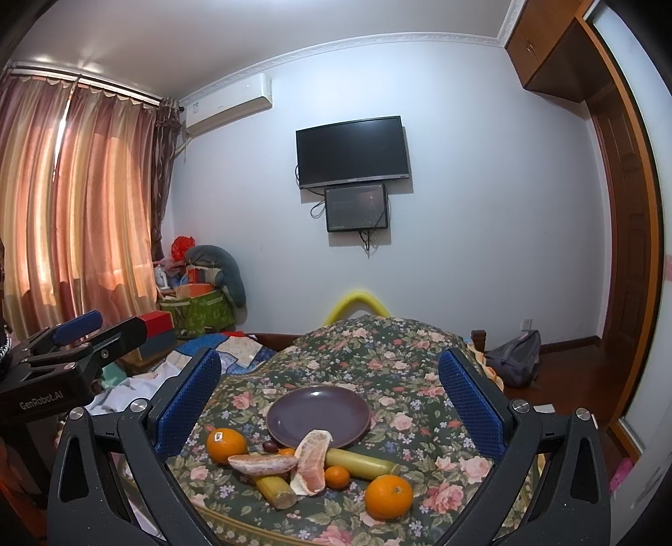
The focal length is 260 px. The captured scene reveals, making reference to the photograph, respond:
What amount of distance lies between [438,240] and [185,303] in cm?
174.0

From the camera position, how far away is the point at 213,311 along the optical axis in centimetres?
175.4

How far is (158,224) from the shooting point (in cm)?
191.5

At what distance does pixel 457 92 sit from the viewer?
4.334ft

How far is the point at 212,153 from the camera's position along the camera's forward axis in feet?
6.211

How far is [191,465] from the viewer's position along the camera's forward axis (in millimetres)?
295

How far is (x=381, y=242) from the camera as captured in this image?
1.663 meters

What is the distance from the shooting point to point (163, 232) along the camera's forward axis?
6.630 ft

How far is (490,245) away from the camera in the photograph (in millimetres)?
1465

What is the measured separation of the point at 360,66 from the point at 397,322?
1831 millimetres

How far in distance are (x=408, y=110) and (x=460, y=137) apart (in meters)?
0.400

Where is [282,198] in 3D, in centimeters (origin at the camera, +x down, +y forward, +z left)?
(-57.3, 179.1, 33.2)

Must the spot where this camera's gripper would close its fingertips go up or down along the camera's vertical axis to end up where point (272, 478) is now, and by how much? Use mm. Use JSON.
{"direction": "down", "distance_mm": 231}

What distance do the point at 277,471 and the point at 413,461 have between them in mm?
205

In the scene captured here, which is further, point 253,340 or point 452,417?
point 253,340

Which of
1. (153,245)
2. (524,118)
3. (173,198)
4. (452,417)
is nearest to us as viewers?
(452,417)

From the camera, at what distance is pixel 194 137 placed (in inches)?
75.70

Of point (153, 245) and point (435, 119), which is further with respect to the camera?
point (153, 245)

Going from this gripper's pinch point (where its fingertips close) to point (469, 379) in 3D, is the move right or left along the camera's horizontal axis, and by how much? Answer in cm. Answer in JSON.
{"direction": "right", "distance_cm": 5.3}

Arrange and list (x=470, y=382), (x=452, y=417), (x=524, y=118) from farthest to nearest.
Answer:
(x=524, y=118) → (x=452, y=417) → (x=470, y=382)

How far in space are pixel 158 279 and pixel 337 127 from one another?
1.771 m

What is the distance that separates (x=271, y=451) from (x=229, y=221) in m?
1.872

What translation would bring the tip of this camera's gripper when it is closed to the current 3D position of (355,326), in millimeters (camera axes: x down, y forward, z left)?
(132, 773, -96)

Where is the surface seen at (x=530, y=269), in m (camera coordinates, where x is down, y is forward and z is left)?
(-0.067, 1.401, -1.404)

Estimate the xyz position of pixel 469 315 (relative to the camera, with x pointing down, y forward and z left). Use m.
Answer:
(0.250, 1.579, -0.967)

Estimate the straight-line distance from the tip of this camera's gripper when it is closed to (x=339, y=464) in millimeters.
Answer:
289

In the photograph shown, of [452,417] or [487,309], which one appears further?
[487,309]
